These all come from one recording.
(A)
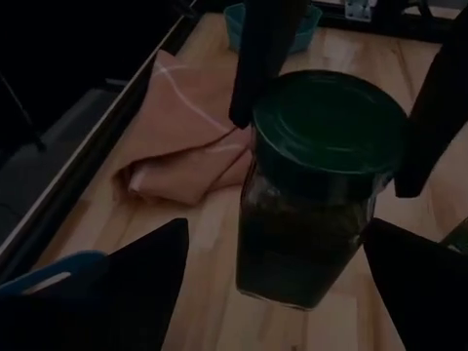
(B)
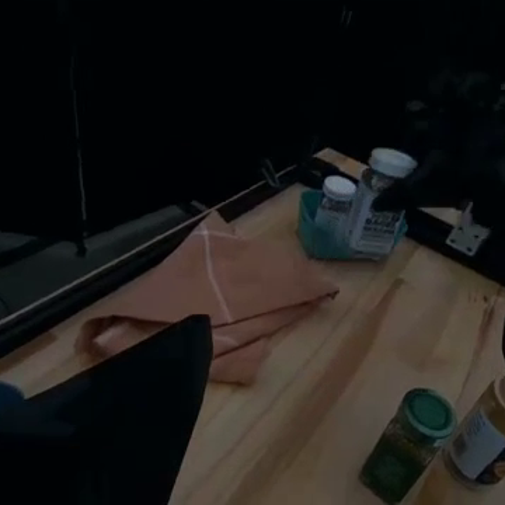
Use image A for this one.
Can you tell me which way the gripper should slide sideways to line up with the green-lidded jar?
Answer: Right.
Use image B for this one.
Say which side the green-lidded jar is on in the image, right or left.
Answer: Right.
